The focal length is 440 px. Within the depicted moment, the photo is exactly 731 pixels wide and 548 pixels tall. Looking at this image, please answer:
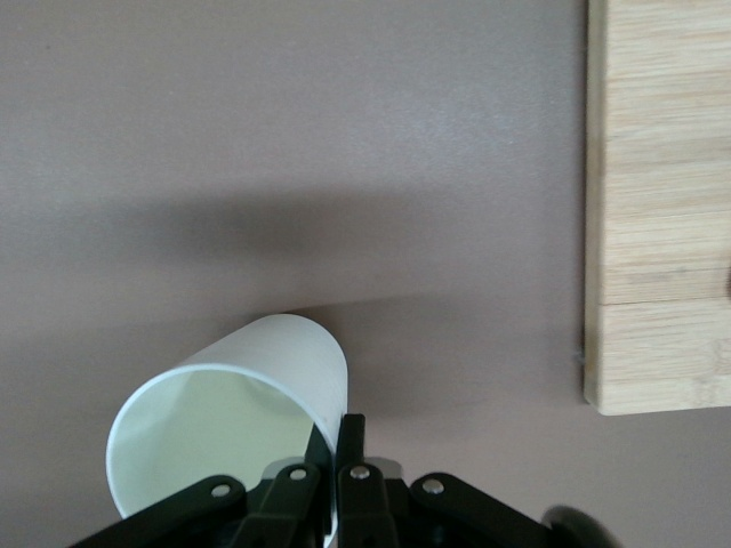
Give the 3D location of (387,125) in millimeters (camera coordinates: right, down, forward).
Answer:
(8, -65, 190)

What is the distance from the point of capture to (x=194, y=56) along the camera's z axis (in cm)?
18.4

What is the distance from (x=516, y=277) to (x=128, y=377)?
0.632ft

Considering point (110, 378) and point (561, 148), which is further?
point (110, 378)

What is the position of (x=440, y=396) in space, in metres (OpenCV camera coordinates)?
(0.036, 0.060, 0.218)

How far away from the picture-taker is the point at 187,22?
0.593ft

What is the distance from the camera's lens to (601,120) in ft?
0.592

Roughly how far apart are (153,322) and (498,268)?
16.4cm

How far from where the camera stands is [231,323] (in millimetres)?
209

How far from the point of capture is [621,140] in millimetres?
180

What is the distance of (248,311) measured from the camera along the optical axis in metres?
0.208

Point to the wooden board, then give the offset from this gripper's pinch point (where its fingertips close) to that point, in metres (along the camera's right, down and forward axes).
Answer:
[663,206], offset (0.135, -0.089, 0.021)

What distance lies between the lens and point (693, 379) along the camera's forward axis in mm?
201

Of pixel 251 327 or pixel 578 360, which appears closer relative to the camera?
pixel 251 327

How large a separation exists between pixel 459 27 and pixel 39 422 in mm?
271

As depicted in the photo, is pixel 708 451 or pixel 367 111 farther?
pixel 708 451

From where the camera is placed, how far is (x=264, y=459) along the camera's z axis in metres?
0.184

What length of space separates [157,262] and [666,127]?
0.743 feet
